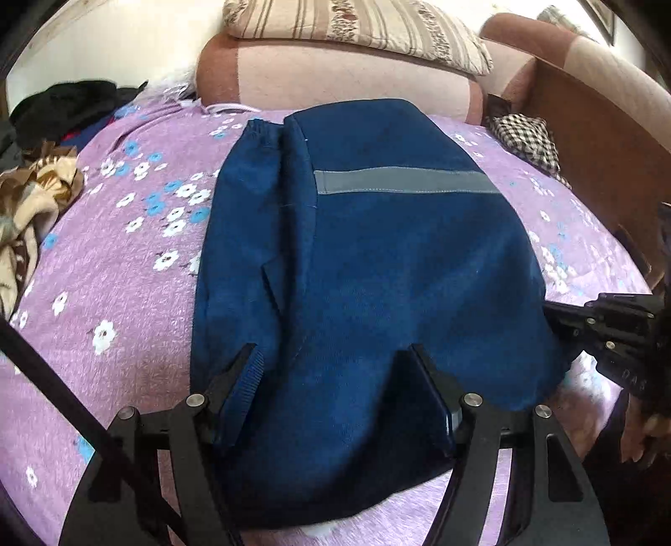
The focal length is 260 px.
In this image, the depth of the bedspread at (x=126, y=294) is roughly 150 mm.
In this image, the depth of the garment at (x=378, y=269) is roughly 137 mm.
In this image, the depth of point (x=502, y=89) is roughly 526 mm.
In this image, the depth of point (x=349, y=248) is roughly 142 mm.
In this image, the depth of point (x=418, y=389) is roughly 93 mm.
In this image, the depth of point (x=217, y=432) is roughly 61 mm.
